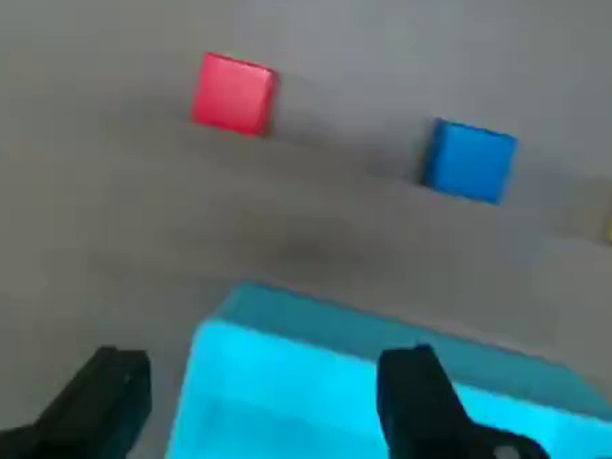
Q: After mirroring the image left-to-right, is the blue block at (467, 156) on the right or left side? Format: JSON
A: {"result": "left"}
Q: Starting your eye at the red block at (234, 94) in the image and moving it to the blue block at (467, 156), does your gaze move right or left? Format: JSON
A: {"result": "right"}
